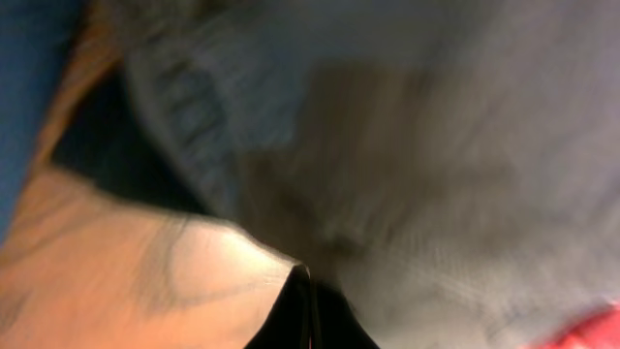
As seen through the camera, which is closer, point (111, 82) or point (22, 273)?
point (111, 82)

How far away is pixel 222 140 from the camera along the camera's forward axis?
111 mm

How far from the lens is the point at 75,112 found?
3.78 inches

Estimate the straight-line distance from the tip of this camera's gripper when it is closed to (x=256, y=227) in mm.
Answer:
38

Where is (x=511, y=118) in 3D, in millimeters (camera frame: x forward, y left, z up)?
(122, -79, 21)

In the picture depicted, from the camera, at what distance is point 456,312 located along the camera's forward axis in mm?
160

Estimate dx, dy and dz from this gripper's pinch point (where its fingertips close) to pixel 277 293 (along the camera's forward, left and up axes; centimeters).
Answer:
(4.4, 1.3, -1.8)

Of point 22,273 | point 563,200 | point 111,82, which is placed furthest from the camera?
point 563,200

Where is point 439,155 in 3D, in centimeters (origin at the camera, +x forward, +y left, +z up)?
(12.5, -5.3, 0.7)

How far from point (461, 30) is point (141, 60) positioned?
0.338 ft

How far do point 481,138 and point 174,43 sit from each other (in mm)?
116

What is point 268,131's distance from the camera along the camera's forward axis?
0.369ft

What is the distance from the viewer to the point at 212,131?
4.27 inches

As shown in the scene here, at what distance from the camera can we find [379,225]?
0.13 meters

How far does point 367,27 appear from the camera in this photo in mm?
101

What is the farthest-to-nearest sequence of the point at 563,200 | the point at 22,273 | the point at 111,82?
the point at 563,200 > the point at 22,273 > the point at 111,82

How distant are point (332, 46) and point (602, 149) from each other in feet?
0.40

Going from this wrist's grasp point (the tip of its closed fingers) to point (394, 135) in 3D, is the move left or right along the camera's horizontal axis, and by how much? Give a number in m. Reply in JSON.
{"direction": "right", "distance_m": 0.033}

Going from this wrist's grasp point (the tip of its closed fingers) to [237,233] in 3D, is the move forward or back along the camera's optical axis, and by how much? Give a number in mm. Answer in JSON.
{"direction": "forward", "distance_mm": 27}

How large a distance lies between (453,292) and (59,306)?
0.577 feet

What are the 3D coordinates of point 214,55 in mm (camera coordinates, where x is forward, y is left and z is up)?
(99, 29, 37)

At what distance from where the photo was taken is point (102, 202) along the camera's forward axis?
0.358 ft

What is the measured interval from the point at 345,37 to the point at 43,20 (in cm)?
8.6

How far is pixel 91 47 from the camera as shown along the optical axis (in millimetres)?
90

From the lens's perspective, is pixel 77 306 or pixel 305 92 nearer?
pixel 305 92

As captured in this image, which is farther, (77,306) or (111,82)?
(77,306)

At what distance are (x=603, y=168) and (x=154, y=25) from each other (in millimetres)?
180
